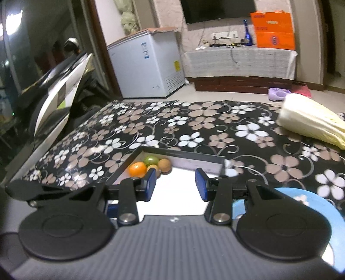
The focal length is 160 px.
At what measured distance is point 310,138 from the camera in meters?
0.26

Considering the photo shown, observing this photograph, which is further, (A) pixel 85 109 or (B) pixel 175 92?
(B) pixel 175 92

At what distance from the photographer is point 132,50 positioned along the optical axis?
5.649ft

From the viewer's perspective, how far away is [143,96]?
6.843ft

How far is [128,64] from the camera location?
1.89m

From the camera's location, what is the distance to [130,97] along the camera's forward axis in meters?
2.22

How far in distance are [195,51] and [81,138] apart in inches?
59.84

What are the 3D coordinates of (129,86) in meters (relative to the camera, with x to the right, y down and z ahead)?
(-0.631, -0.638, 2.113)

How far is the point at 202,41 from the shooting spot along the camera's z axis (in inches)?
73.27

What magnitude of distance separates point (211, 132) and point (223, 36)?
6.072 feet

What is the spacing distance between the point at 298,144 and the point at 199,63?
161.1 cm

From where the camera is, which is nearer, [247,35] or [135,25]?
[247,35]

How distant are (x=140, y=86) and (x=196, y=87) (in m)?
0.72

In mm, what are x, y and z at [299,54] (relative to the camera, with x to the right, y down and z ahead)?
(1438, -909, 1267)

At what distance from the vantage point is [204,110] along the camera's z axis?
0.48 m

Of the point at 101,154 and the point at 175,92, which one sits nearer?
the point at 101,154

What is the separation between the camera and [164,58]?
178.7cm
